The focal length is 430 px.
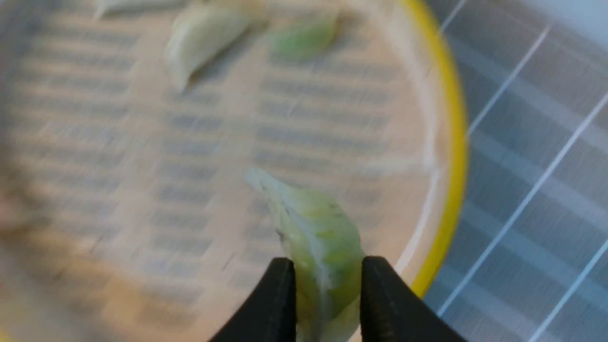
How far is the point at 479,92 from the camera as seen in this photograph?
246 millimetres

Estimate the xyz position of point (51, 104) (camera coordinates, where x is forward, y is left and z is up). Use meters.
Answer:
(0.233, 0.141, 0.040)

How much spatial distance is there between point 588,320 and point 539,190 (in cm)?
7.4

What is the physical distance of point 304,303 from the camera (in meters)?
0.114

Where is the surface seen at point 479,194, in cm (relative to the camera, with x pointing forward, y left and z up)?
(24.2, -9.3, -0.9)

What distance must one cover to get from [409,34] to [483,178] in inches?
3.73

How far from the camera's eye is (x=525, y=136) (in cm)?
24.3

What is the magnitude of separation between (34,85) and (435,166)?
0.215 meters

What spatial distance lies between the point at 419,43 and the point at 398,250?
0.096 m

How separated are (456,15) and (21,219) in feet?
0.867

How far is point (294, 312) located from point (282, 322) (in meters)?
0.020

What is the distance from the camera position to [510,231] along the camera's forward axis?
0.240m

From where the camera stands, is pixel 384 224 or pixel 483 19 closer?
pixel 384 224

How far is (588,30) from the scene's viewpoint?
232 millimetres

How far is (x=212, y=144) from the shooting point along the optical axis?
225 millimetres

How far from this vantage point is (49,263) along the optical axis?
0.229 meters

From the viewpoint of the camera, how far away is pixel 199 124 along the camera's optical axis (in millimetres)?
226

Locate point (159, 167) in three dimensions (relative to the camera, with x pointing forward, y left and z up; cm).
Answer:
(22.8, 8.1, 0.6)

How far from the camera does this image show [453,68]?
0.248m
